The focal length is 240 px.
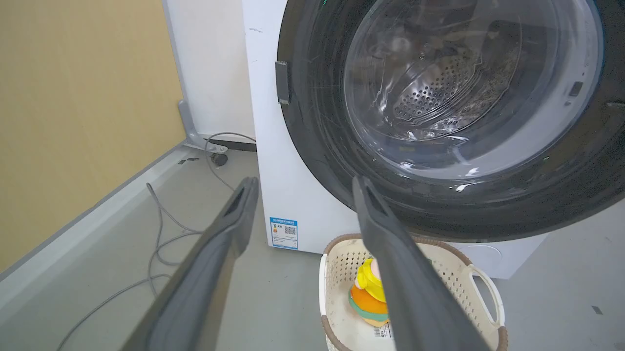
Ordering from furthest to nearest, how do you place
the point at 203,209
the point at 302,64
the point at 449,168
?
the point at 203,209 → the point at 449,168 → the point at 302,64

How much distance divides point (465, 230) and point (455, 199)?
0.057 metres

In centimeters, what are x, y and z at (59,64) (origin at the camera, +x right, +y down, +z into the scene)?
(-62.5, -26.4, 55.6)

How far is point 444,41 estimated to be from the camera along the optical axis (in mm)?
358

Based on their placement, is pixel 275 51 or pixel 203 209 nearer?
pixel 275 51

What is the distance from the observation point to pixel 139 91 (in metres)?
0.795

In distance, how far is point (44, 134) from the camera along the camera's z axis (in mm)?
553

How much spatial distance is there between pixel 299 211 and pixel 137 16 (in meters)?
0.810

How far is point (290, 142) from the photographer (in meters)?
0.449

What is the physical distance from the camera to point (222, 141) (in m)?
1.123

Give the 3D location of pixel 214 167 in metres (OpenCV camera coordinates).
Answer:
(-0.413, -0.008, 1.017)

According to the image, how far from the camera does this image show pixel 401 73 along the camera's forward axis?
0.396m

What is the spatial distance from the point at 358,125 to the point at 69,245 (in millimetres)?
855

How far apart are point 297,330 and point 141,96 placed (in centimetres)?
87.1

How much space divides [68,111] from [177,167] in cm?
45.2

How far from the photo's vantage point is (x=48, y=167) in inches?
22.55

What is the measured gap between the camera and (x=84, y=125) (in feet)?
2.103

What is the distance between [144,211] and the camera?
0.796 m

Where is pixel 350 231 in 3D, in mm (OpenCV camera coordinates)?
(92, 144, 551)

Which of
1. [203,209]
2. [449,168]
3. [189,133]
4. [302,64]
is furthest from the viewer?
[189,133]

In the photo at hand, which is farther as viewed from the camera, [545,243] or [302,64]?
[545,243]

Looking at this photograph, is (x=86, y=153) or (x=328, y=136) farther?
(x=86, y=153)

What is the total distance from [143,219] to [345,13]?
83.2cm
